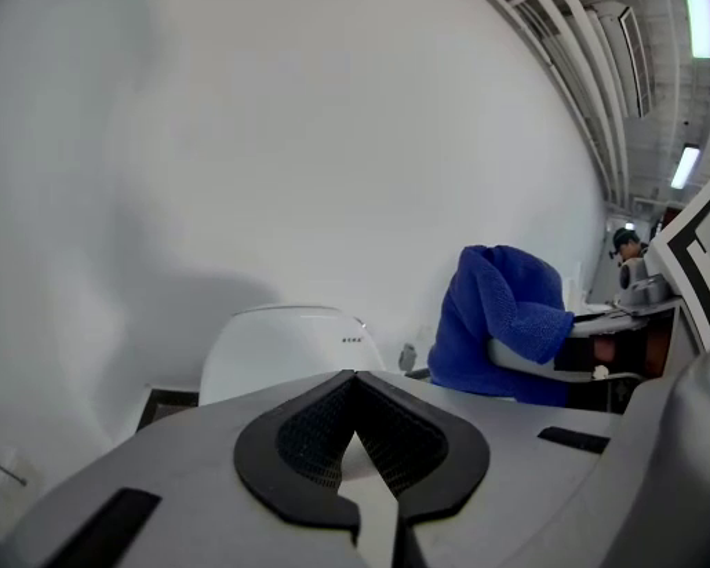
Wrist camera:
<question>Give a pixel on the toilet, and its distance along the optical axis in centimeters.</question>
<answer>(283,339), 41.5 cm</answer>
